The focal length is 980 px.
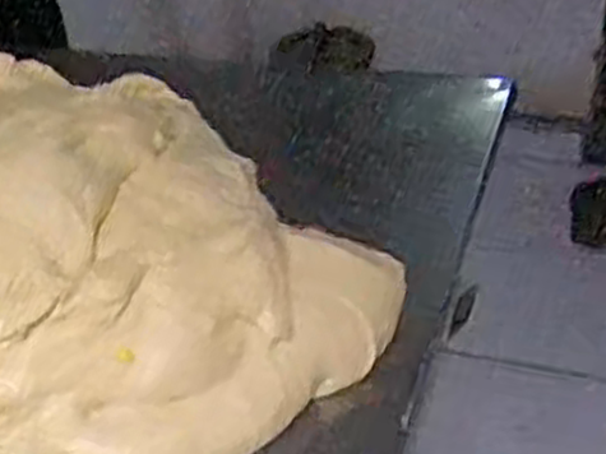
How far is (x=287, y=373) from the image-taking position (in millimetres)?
608

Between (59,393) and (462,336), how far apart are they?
0.837 ft

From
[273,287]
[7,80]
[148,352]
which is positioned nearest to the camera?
[148,352]

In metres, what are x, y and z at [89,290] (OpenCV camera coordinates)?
(-0.124, 0.037, 0.561)

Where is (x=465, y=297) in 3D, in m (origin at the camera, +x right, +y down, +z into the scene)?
(0.098, 0.044, 0.629)

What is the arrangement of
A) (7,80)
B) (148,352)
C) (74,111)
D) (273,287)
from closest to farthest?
(148,352) → (273,287) → (74,111) → (7,80)

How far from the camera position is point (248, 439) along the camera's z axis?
583 millimetres

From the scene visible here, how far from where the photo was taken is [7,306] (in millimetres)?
543

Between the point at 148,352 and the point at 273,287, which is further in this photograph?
the point at 273,287

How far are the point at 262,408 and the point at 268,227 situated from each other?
0.416ft

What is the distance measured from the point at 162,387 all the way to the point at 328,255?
0.550ft

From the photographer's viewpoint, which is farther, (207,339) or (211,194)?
(211,194)

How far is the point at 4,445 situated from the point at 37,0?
1.410 feet

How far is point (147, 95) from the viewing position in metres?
0.871

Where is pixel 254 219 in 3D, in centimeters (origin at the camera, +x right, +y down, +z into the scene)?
(-3.3, -0.5, 65.6)

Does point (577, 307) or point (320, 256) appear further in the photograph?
point (320, 256)

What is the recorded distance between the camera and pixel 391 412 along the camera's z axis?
0.621 meters

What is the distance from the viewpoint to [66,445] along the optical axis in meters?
0.539

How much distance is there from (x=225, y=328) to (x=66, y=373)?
0.100 meters

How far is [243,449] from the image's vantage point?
58.1cm

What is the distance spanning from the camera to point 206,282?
1.946 ft

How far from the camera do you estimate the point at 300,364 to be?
614 millimetres
